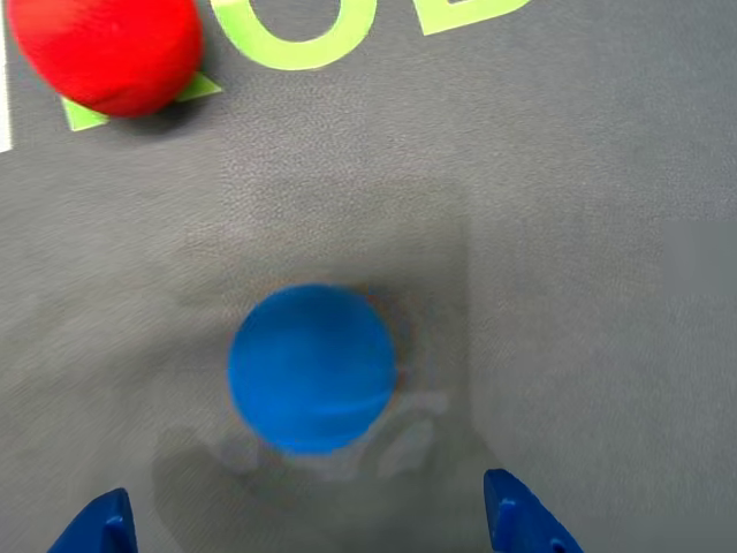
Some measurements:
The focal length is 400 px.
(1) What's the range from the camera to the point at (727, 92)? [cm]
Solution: Around 10.3 centimeters.
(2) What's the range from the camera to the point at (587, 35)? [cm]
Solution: Around 10.0 centimeters.
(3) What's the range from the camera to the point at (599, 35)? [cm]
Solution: Around 10.0 centimeters.
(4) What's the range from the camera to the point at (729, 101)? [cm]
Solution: Around 10.3 centimeters.
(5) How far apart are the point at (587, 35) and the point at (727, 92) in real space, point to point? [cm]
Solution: I'd say 4.2 centimeters.
